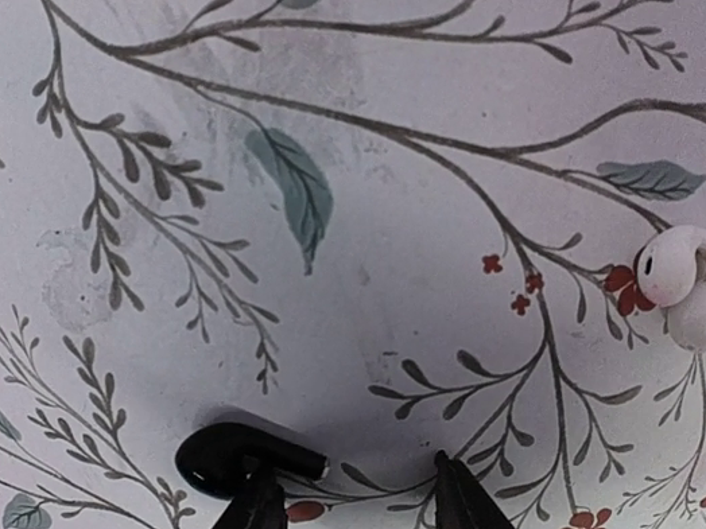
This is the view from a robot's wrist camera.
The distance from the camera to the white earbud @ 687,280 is 7 cm.
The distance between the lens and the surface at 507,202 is 8 cm.
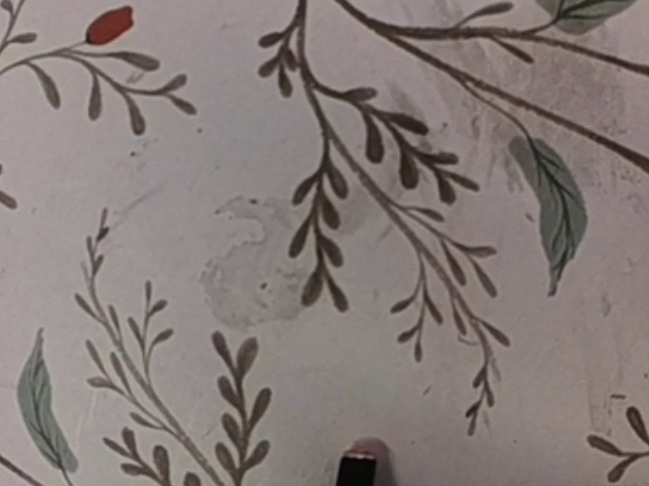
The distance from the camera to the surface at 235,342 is 10 cm.
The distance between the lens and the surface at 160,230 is 10 cm.
